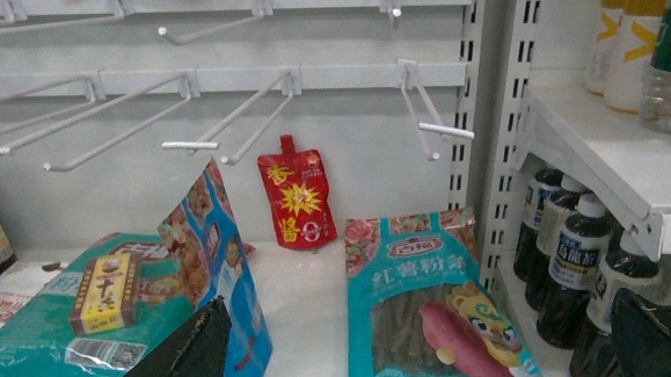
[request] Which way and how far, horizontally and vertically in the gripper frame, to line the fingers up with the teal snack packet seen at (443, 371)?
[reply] right 6.0 centimeters / down 29.3 centimeters
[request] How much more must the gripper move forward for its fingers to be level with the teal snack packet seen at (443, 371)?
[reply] around 23.9 centimeters
